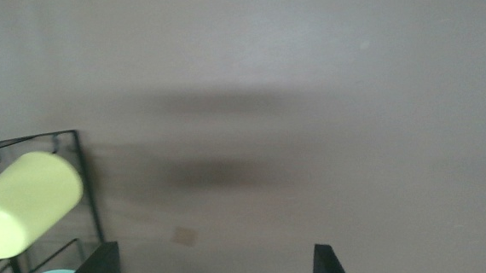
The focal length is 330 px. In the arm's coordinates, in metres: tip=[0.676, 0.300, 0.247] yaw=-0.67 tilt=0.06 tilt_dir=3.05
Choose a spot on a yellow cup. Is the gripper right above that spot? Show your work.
Yellow cup: pixel (19, 205)
Where the gripper would land: (240, 149)
Error right in the picture ≈ -0.177 m
Error up in the picture ≈ -0.015 m
Picture right, in the arm's axes = (cos(yaw), sin(yaw)) = (cos(-0.67), sin(-0.67)) = (0.784, -0.621)
Picture up, in the arm's axes = (-sin(yaw), cos(yaw)) = (0.621, 0.784)
Move = error right * picture right + error up * picture up = -0.177 * (0.784, -0.621) + (-0.015) * (0.621, 0.784) = (-0.148, 0.098) m
New position = tip + move = (0.676, 0.300) + (-0.148, 0.098) = (0.528, 0.398) m
Length of the move = sqrt((-0.148)^2 + 0.098^2) = 0.178 m
Lined up (within 0.02 m)? 0.178 >= 0.02, so no
